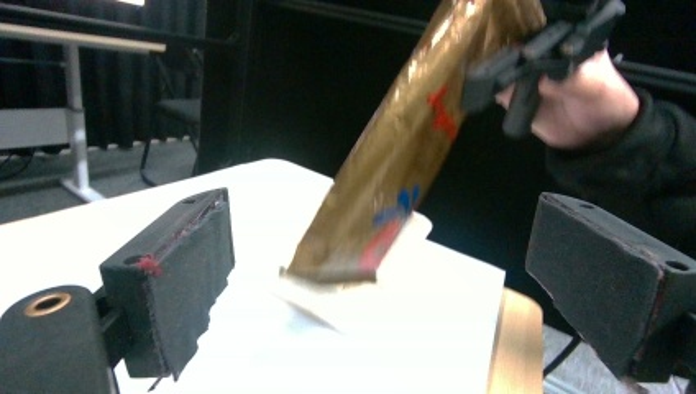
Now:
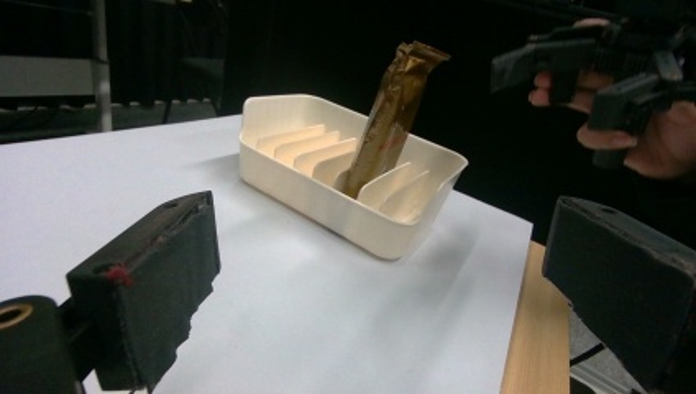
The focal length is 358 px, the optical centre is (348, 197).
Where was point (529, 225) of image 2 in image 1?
[502, 273]
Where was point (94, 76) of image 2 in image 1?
[68, 125]
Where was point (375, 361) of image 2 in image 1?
out of view
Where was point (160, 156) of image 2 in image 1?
[124, 233]
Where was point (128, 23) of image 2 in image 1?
[104, 69]
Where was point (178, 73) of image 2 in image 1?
[156, 113]
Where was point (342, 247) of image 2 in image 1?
[310, 322]
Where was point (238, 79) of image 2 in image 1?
[215, 123]
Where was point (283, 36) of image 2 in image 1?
[258, 79]
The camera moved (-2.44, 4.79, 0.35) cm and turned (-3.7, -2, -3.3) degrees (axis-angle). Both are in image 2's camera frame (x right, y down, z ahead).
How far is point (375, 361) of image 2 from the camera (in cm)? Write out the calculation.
Same point in image 1: out of view, so can't triangulate
Estimated depth ≈ 24.2 cm
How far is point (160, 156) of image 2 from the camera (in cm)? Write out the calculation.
Same point in image 1: (124, 233)
Lens distortion: small
Corrected for the turn = (124, 233) rotated by (3.7, 2, 3.3) degrees = (141, 197)
Shift in y = 197 − 156 = 41 px
Pixels from centre = 197 − 197 = 0 px
Depth = (focal length × move down − pixels from centre × move ahead) / shift = (358 × 4.79 − 0 × 0.35) / 41 = (1714.82 − 0) / 41 = 1714.82 / 41 = 41.8 cm
